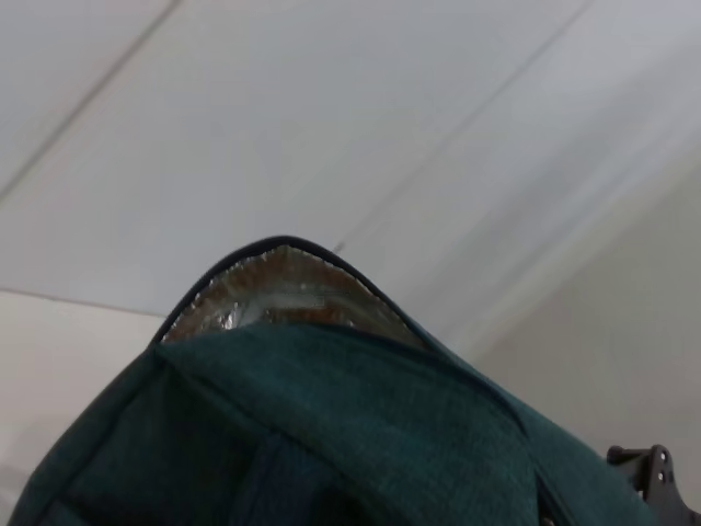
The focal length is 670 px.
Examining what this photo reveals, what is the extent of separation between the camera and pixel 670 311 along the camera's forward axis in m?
1.568

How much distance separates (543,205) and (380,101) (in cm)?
56.5

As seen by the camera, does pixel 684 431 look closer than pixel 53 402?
No

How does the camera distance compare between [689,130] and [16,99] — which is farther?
[689,130]

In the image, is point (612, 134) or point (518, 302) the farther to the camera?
point (518, 302)

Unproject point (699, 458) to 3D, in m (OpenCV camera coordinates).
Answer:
(0.820, 0.444, 1.552)

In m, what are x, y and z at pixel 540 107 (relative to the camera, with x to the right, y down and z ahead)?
(0.222, -0.178, 0.756)

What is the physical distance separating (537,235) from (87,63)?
0.912 m

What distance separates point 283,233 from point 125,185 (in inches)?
7.66

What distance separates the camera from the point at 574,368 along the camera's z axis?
1616mm

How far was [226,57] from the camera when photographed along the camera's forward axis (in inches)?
16.45

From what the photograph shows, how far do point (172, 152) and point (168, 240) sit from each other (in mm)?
93

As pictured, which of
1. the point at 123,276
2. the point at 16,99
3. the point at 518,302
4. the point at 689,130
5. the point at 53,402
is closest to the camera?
the point at 16,99

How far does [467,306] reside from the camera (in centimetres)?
120.8

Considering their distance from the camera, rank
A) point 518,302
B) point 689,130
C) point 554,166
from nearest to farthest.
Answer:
point 554,166 < point 689,130 < point 518,302

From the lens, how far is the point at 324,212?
2.087 feet

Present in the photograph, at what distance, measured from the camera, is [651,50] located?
0.830 m

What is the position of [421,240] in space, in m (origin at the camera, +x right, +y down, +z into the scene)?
(0.098, -0.032, 0.834)

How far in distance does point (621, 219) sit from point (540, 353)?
1.231ft

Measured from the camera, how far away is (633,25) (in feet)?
2.433

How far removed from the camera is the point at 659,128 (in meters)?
1.115

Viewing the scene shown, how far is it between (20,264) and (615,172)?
0.986m

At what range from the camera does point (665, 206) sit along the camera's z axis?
1.572 metres
